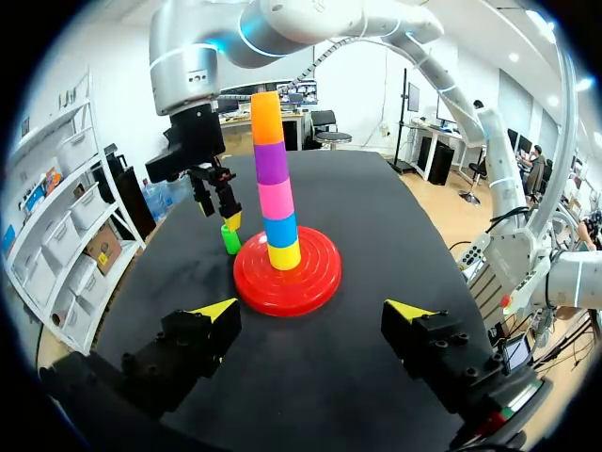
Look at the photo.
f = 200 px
ok so the surface at (272, 160) and the surface at (343, 84), which one is further away from the camera in this shot

The surface at (343, 84).

Tell me how far into the scene the surface at (262, 323) sits, measured from the camera.

24.2 cm.

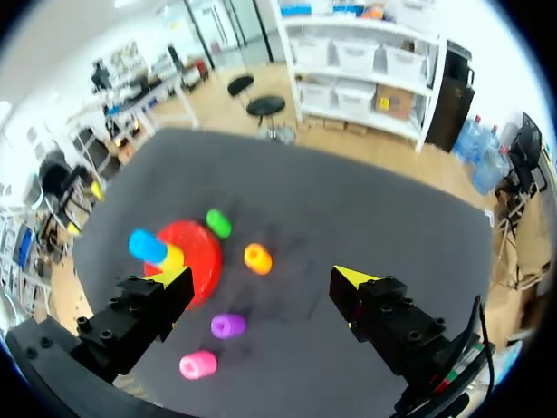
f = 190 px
ok so the surface at (292, 323) and the surface at (281, 128), which one is further away from the camera in this shot

The surface at (281, 128).

Tell me how far into the scene the surface at (297, 151) sits, measured from the camera.

41.5 cm.

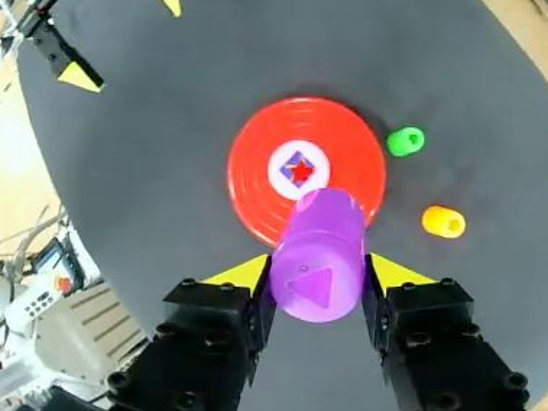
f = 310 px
Tell me how far into the scene the surface at (217, 74) sits, measured from the camera.

34.3 cm.

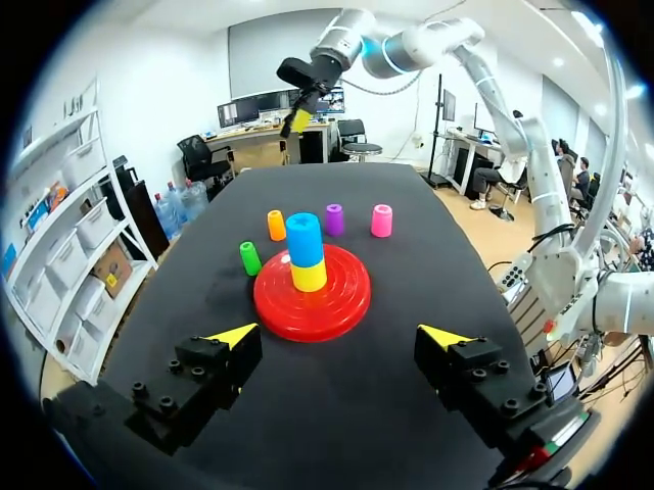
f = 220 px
Tell me how far into the scene the surface at (177, 294) sits, measured from the camera.

30.0 cm.

